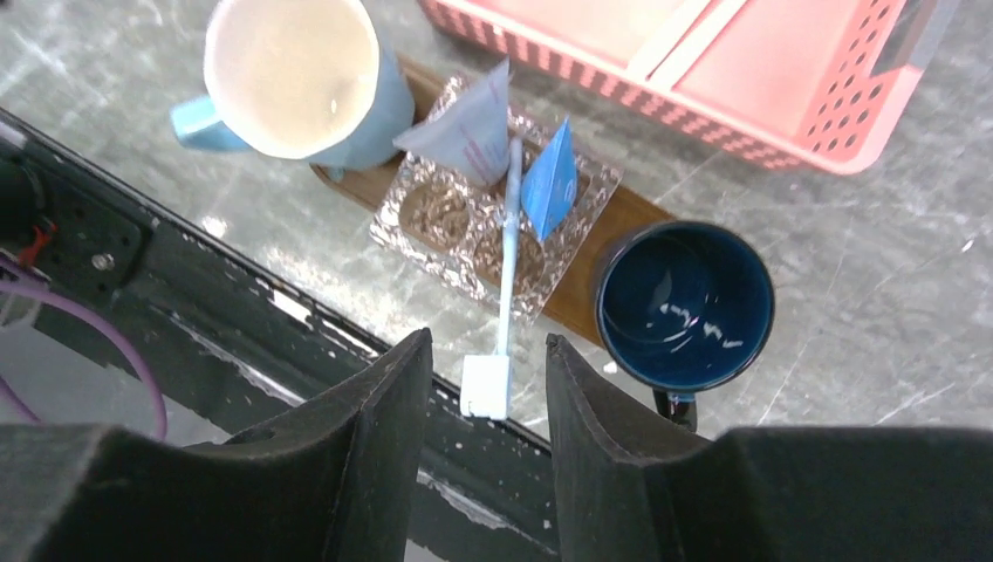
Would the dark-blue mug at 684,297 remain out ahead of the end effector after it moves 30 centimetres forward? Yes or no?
No
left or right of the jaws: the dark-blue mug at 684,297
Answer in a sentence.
To line up with the dark-blue mug at 684,297, the gripper must shift right.
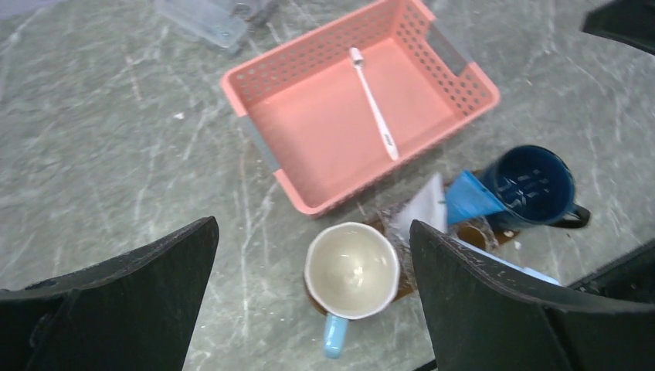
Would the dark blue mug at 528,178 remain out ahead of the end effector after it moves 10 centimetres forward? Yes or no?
Yes
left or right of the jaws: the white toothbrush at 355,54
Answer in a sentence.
To line up with the white toothbrush at 355,54, the gripper must shift right.
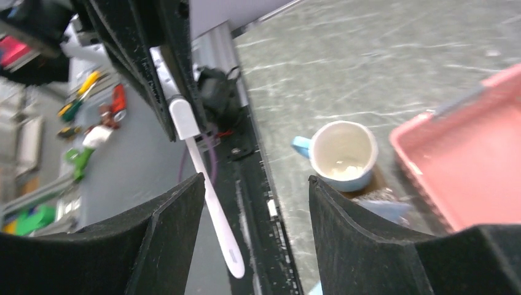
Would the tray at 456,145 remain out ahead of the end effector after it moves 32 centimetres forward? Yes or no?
No
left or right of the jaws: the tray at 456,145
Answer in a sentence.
To line up with the tray at 456,145, the gripper must shift right.
